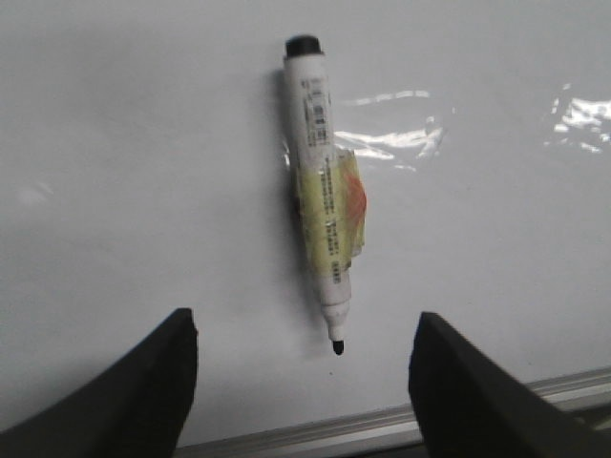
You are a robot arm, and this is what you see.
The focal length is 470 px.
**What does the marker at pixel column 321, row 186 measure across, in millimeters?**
It measures about 18 mm.

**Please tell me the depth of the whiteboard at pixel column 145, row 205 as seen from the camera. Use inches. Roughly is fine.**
That's 8 in.

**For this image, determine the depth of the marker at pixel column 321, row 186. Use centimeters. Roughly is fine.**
I'd estimate 18 cm.

